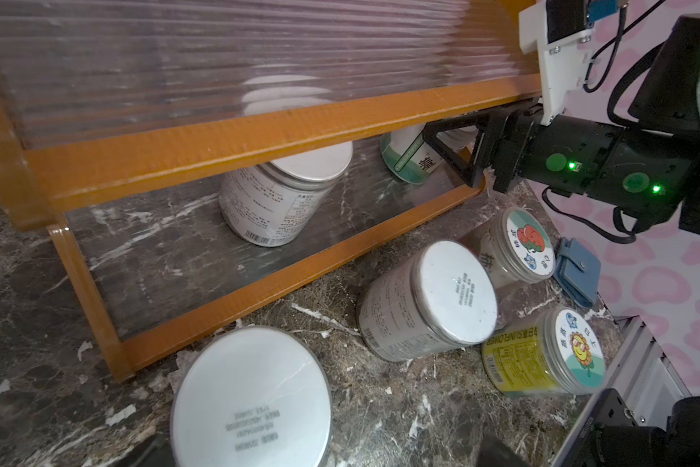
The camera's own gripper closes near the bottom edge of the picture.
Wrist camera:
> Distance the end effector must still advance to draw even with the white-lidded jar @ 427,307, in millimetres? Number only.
144
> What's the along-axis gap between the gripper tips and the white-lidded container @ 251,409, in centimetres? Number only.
5.4
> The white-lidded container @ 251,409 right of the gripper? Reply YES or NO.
NO.
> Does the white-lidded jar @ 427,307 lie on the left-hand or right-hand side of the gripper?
right
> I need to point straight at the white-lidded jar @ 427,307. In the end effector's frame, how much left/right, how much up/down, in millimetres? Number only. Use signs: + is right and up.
82, -45
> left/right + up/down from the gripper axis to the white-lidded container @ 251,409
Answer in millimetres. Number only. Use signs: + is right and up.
-36, -45
